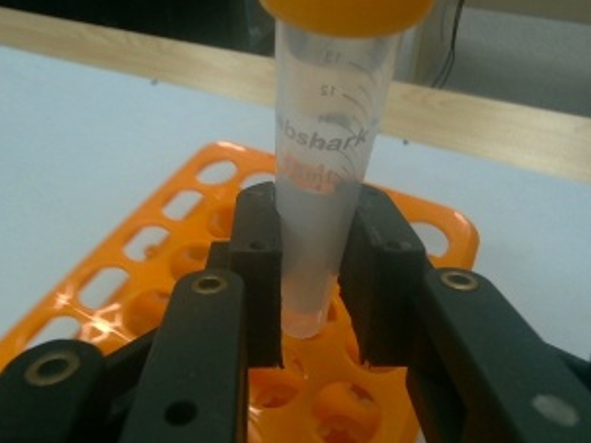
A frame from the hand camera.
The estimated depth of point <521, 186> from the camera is 23.6 cm.
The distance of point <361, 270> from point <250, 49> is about 164.7 cm.
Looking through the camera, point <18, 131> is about 29.5 cm away.
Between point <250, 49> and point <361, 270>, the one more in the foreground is point <361, 270>.
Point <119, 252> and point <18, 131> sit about 21.0 cm from each other.
